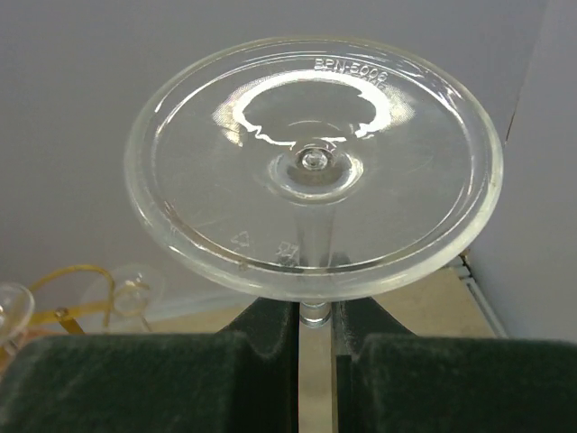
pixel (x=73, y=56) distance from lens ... 44.6 cm.
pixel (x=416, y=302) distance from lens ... 69.5 cm.
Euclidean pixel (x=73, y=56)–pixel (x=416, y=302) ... 62.4 cm.
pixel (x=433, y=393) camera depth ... 3.1 cm.
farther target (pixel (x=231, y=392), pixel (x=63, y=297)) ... Pixel (x=63, y=297).
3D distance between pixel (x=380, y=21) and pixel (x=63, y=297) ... 65.5 cm.
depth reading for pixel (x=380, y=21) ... 46.4 cm.
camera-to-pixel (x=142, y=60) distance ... 45.8 cm.
